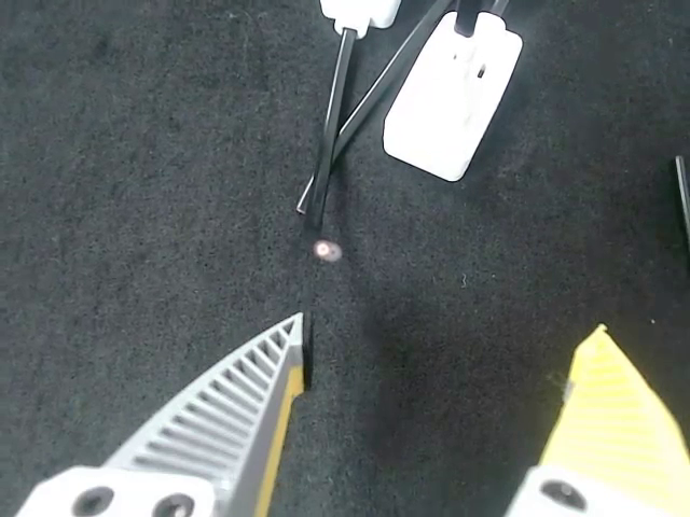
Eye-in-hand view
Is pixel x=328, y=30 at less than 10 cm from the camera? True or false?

False

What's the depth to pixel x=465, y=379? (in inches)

It's 6.1 in away.

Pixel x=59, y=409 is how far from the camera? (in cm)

16.4 cm or so.

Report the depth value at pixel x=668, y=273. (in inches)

Somewhere near 6.1 in.

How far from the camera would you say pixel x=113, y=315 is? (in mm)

It's 169 mm away.

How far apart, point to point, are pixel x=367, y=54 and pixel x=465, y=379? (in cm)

roughly 11.9 cm

